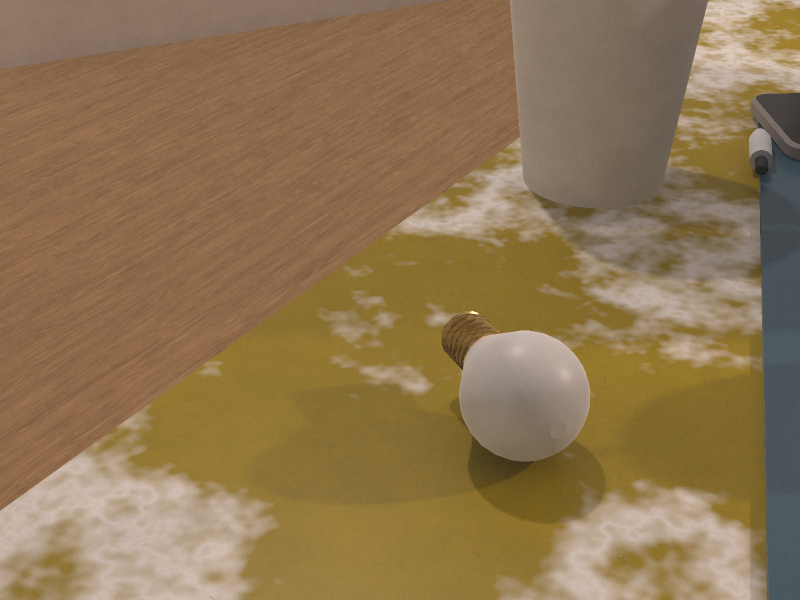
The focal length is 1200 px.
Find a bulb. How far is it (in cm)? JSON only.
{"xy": [517, 388], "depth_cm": 33.3}
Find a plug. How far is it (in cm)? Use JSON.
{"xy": [760, 151], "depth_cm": 52.8}
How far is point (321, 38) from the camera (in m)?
3.48
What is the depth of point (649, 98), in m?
0.48
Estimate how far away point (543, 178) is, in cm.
51.0
